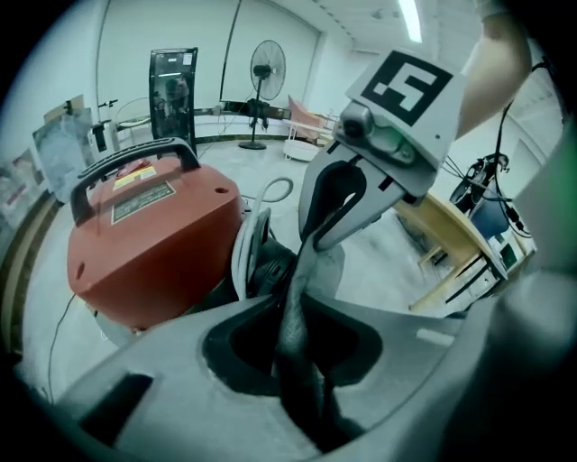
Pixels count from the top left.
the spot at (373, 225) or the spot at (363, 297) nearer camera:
spot at (363, 297)
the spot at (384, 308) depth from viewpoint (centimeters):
50
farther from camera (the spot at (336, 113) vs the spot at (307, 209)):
spot at (336, 113)
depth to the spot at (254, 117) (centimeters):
187
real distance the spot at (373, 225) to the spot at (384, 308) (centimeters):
64
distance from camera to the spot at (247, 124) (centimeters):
194
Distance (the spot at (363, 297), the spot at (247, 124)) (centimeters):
271
